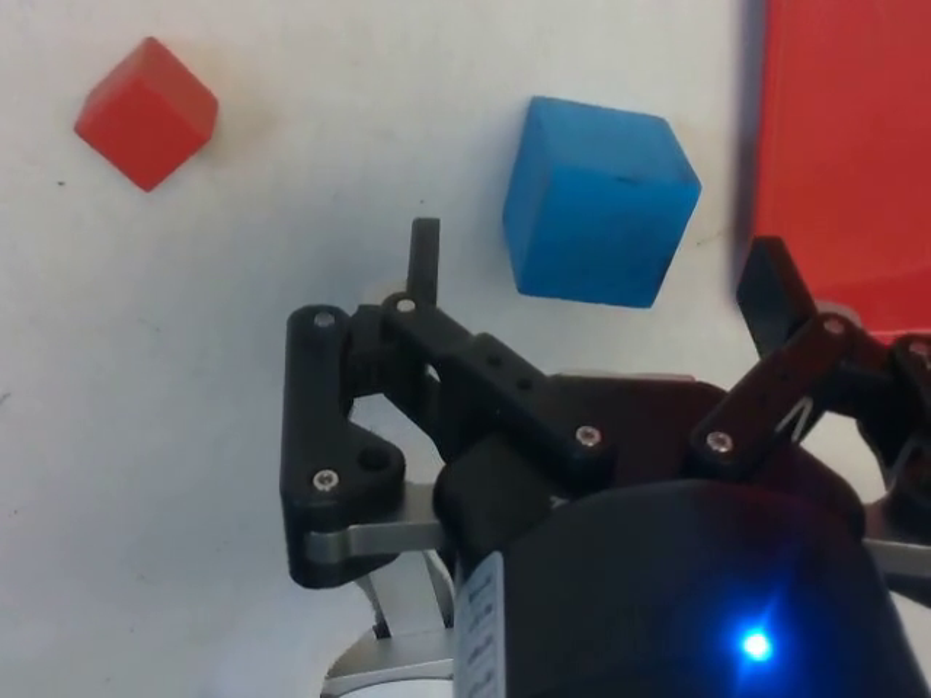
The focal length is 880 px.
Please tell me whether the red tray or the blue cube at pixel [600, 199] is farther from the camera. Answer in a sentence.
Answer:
Measured from the camera, the farther of the red tray and the blue cube at pixel [600, 199] is the red tray.
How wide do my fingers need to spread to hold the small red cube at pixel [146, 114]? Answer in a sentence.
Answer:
The real width of the small red cube at pixel [146, 114] is roughly 4.0 cm.
